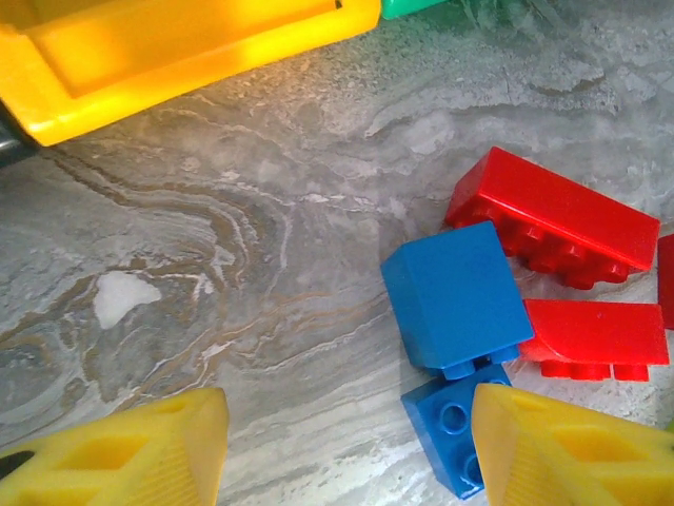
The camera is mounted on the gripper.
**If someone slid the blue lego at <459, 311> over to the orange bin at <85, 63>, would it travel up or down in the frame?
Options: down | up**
up

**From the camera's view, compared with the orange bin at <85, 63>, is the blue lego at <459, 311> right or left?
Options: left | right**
right

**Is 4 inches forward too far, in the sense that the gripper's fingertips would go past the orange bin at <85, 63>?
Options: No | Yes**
Yes

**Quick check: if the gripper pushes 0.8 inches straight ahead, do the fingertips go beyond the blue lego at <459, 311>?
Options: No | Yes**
No

